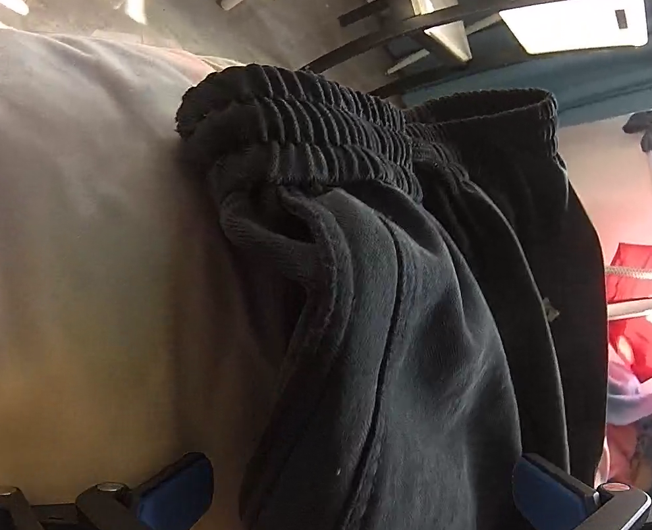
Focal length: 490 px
point (76, 212) depth value: 12 cm.
point (456, 457) depth value: 21 cm.
point (437, 236) depth value: 19 cm.
point (141, 143) depth value: 15 cm.
